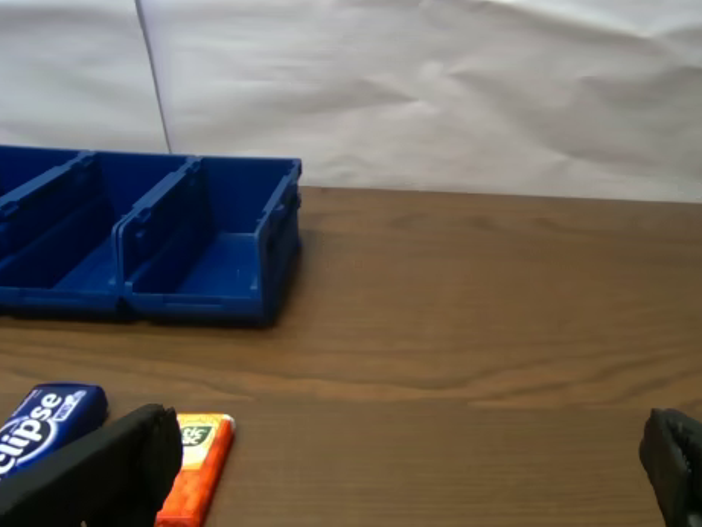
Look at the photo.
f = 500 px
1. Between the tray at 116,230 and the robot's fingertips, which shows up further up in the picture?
The tray at 116,230.
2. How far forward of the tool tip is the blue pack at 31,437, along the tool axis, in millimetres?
Approximately 73 mm.
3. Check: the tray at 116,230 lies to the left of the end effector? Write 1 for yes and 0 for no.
1
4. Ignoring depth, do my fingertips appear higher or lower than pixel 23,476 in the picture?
Higher.
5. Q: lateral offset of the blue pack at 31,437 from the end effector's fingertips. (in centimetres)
19.6 cm left.
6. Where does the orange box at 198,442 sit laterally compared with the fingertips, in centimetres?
12.1 cm left.
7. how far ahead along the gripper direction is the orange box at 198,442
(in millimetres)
Approximately 87 mm.
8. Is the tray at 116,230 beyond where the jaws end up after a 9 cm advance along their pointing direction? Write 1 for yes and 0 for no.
1
